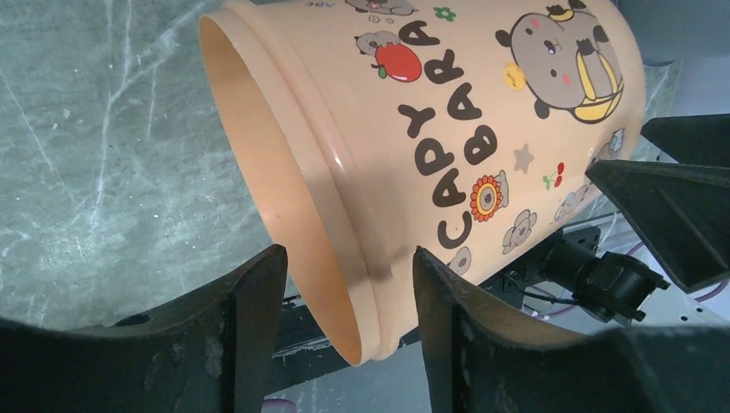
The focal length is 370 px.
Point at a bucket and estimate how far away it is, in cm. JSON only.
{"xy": [424, 115], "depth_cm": 16.3}
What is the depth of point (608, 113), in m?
0.213
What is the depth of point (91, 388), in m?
0.048
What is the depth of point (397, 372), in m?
0.519
